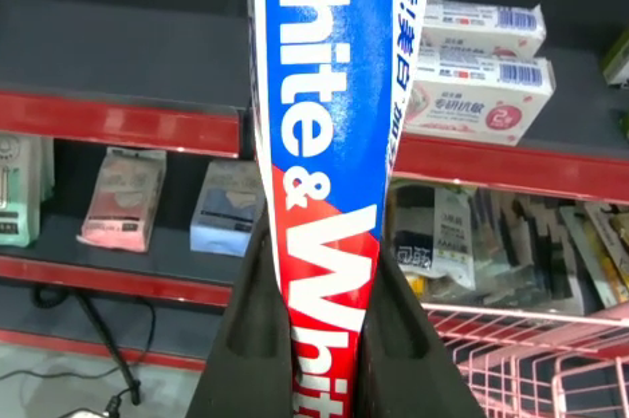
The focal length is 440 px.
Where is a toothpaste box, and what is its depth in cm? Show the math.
Position in the image: (482, 94)
Opposite edges: (477, 139), (484, 56)
Size in the image = sqrt((484 - 477)^2 + (139 - 56)^2) = 83 px
True size: about 6.2 cm
Depth = focal length * true size / size in the image = 440 * 6.2 / 83 = 32.9 cm
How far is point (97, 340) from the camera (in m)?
1.075
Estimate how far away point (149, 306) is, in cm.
110.9
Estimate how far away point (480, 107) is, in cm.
33.3
